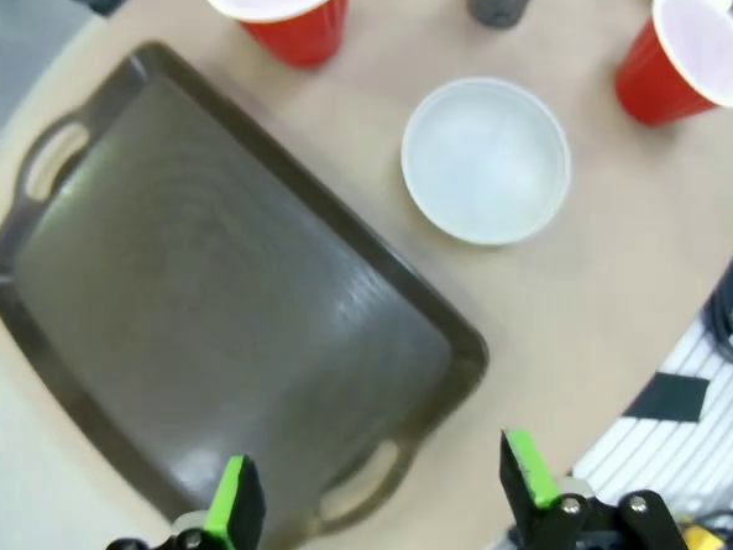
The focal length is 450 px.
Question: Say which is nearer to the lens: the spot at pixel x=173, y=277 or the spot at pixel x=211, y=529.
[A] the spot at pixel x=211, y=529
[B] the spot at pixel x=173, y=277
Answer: A

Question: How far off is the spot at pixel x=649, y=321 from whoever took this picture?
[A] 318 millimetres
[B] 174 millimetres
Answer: A

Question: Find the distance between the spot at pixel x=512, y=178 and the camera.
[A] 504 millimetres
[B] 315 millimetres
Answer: B

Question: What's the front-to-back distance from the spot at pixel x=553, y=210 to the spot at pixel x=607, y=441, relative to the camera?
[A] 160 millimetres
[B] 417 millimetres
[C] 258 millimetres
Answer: A

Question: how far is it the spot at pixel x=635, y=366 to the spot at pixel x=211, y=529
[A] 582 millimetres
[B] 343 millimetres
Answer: B

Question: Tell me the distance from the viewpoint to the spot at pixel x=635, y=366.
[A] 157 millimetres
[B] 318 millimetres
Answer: B

